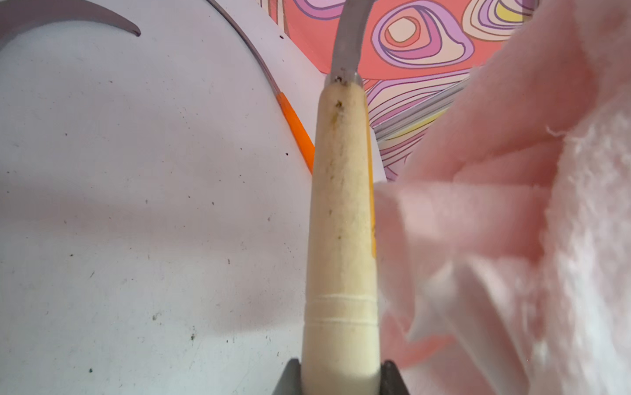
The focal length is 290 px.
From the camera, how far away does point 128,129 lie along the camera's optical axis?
0.23m

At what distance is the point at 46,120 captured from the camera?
0.624 feet

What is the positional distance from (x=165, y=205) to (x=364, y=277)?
200 millimetres

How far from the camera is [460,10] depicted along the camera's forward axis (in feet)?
1.99

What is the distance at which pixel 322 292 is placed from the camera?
3.20 inches

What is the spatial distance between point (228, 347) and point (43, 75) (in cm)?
21.2

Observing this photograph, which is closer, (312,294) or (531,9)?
(312,294)

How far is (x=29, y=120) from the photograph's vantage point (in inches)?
7.22

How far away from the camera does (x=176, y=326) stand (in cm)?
20.9

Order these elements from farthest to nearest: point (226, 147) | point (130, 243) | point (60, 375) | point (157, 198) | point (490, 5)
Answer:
point (490, 5), point (226, 147), point (157, 198), point (130, 243), point (60, 375)

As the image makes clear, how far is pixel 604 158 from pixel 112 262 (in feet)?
0.80

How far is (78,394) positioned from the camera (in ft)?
0.52

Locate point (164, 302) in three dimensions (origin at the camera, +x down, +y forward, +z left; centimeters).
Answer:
(6.8, 20.8, 10.4)

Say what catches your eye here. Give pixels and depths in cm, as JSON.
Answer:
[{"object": "pale pink fluffy rag", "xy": [572, 224], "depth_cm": 8.4}, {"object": "pale wooden handle", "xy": [340, 224], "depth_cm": 8.8}]

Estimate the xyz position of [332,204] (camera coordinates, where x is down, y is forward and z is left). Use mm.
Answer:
(2, 90, -6)

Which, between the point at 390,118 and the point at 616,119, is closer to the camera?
the point at 616,119

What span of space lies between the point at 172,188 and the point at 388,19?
55.1 centimetres

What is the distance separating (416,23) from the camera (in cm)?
61.7
